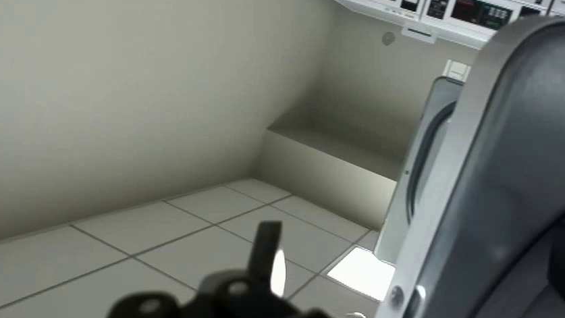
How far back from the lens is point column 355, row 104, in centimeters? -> 358.2 cm.
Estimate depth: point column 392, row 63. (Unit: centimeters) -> 347.8 cm.
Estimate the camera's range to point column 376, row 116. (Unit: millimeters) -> 3546 mm.
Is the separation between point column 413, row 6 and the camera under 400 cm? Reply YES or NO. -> YES.
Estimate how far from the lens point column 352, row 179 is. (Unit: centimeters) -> 318.4 cm.
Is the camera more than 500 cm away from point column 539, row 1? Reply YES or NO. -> NO.
